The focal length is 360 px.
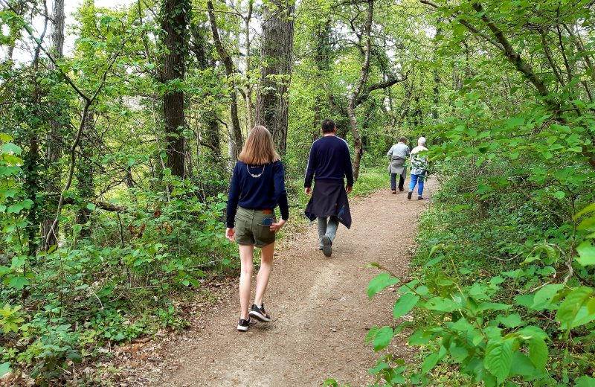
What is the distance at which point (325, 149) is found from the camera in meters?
6.12

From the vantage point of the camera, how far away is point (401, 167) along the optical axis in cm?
1248

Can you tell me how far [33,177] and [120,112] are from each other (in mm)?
2001

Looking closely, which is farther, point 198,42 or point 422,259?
point 198,42

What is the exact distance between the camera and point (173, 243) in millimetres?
5500

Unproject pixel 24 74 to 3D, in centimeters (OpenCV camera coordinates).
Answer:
(-445, -193, 592)

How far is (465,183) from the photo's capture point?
22.0 feet

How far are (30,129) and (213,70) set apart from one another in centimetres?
432

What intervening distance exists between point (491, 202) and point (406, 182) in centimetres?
1134

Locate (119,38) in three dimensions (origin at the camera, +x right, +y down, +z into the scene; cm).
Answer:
(-222, -193, 452)

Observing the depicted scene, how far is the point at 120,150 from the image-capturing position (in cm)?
598

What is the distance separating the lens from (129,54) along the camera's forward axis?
18.5 ft

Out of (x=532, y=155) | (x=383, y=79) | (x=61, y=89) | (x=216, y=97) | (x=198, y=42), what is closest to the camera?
(x=532, y=155)

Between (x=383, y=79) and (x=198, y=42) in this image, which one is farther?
(x=383, y=79)

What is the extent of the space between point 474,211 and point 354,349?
3.89 m

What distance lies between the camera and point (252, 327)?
13.9 ft

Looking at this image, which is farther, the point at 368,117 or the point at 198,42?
the point at 368,117

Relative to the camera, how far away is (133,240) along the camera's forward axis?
4.81 m

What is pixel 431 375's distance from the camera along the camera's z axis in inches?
124

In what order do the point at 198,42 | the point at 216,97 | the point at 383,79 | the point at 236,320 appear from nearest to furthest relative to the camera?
the point at 236,320 < the point at 216,97 < the point at 198,42 < the point at 383,79

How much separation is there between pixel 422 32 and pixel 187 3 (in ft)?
52.8

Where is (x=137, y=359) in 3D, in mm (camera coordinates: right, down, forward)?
(-1580, 1638, 3580)

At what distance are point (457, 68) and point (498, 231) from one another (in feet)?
21.8
